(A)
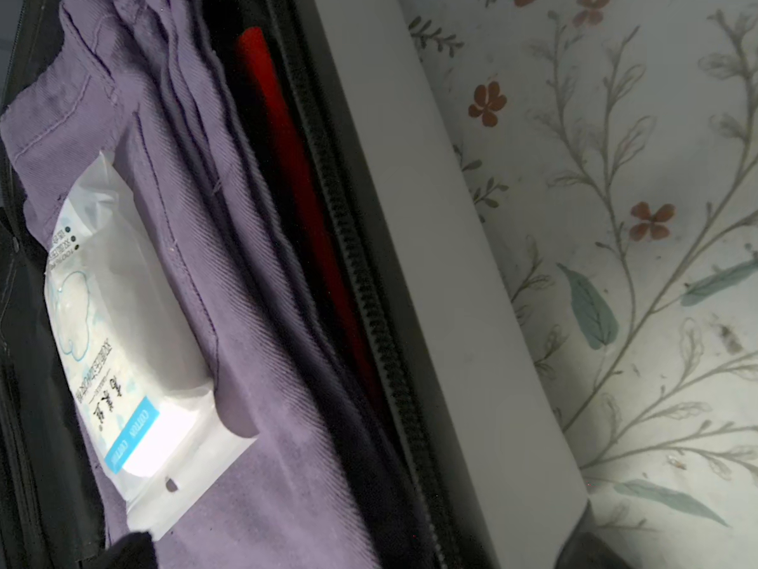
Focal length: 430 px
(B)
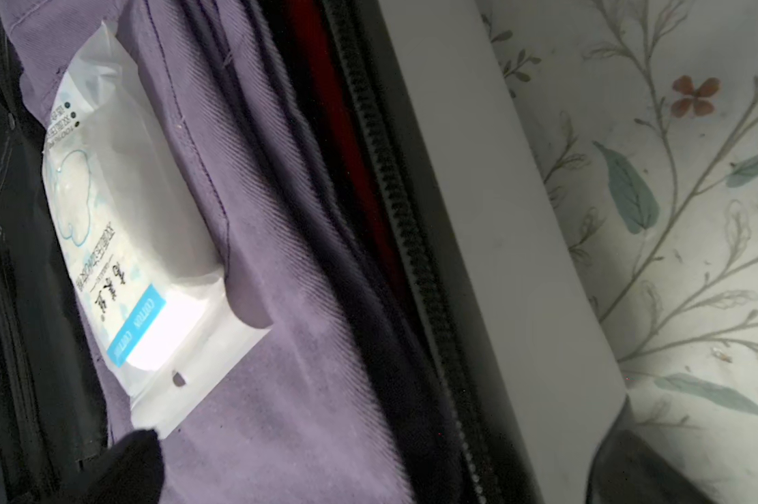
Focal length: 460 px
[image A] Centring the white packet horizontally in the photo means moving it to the right.
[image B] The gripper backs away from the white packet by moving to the right.
